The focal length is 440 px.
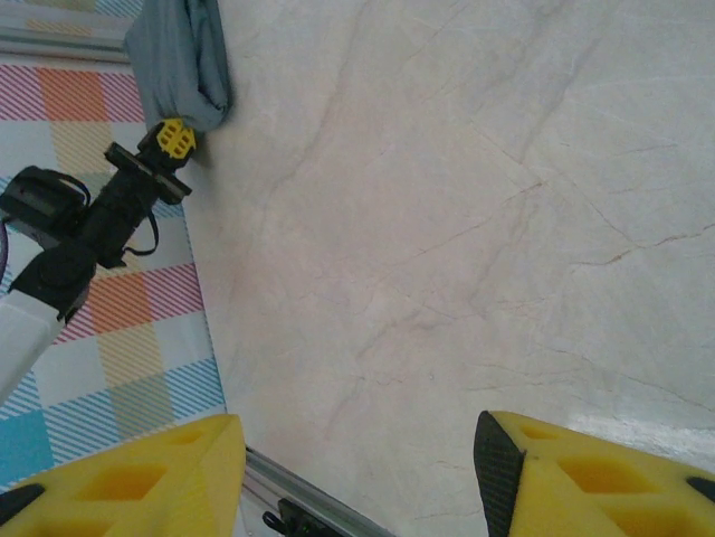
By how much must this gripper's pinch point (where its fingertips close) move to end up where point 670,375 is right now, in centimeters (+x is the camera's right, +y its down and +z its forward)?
(14.4, 1.3, 10.5)

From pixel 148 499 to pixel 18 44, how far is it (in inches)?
33.80

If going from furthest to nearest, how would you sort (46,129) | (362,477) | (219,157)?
(46,129), (219,157), (362,477)

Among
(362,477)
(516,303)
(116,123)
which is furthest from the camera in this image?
(116,123)

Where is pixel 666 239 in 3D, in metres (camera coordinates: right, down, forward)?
(0.138, -0.013, 0.190)

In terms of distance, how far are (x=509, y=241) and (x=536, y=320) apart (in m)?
0.047

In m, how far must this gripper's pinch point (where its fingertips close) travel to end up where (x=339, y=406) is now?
0.363

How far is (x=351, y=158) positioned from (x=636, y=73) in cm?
20.6

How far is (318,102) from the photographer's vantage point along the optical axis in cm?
37.4

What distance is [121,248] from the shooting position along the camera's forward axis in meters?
0.515

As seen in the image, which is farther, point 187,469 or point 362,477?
point 362,477

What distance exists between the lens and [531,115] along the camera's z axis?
9.00 inches

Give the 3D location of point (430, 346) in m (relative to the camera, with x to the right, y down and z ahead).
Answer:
(0.057, 0.055, 0.320)

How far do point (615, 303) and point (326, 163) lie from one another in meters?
0.251

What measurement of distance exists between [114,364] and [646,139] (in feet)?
2.456

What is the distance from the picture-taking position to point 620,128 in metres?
0.196

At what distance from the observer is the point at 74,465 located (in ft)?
0.227

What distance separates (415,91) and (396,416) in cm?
25.3

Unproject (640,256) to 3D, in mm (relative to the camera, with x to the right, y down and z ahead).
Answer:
(132, -6, 200)

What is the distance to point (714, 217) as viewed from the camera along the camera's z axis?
176mm

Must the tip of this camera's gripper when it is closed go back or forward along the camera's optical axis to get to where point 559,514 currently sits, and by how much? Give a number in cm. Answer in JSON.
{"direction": "back", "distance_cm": 3.6}

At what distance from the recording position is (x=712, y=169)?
0.173 meters

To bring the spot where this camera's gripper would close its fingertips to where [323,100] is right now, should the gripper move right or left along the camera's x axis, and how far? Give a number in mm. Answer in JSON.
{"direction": "left", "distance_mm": 26}

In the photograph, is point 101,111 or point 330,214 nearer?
point 330,214

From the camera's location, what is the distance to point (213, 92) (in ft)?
1.621

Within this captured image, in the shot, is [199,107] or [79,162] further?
[79,162]

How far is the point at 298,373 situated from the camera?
0.497 meters
